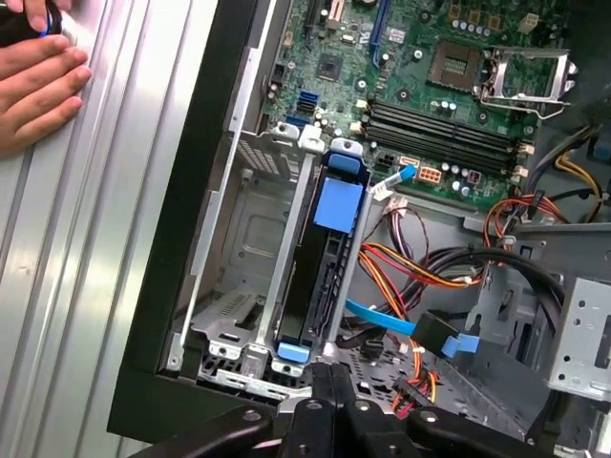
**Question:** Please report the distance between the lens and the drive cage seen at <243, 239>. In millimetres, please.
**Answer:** It's roughly 358 mm from the lens.

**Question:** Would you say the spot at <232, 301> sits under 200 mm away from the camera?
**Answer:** no

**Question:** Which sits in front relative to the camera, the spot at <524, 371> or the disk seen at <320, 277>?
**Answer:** The disk seen at <320, 277> is closer.

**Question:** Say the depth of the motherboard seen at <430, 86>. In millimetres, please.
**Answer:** Roughly 343 mm.

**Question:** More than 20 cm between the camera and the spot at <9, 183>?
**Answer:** yes

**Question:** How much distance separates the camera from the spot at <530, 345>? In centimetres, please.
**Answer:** The spot at <530, 345> sits about 34.0 cm away.

